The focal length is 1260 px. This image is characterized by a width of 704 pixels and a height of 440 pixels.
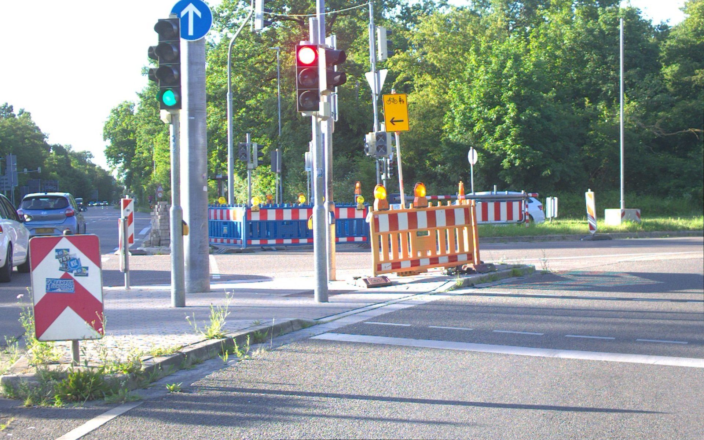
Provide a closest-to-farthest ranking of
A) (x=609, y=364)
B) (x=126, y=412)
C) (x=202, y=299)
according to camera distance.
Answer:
(x=126, y=412), (x=609, y=364), (x=202, y=299)

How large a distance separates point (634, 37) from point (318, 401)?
219 feet

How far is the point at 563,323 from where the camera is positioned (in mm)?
13845

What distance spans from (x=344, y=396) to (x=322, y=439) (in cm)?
143

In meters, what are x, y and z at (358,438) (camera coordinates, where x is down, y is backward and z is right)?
(1.34, -7.59, 0.05)

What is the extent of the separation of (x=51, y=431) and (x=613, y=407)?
3.83 m

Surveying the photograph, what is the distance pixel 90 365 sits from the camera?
9474 millimetres

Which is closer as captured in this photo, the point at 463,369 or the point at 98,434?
the point at 98,434

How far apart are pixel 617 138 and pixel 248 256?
147 ft

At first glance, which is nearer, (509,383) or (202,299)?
(509,383)

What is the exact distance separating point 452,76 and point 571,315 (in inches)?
2217

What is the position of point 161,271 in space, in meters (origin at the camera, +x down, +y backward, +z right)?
(0.99, -22.50, -3.37)

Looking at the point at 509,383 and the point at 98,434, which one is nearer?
the point at 98,434

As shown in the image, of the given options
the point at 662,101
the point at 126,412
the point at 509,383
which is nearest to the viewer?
the point at 126,412

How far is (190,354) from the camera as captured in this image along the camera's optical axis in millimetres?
10030

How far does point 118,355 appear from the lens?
1013cm

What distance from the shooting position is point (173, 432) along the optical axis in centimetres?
768

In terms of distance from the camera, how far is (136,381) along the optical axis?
344 inches

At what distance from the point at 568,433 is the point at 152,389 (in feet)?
10.0

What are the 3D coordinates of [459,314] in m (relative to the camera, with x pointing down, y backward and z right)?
(1.13, -14.48, 1.27)

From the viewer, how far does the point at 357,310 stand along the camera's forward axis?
14.8 m

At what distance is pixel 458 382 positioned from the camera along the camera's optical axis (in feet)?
31.7

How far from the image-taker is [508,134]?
62053mm
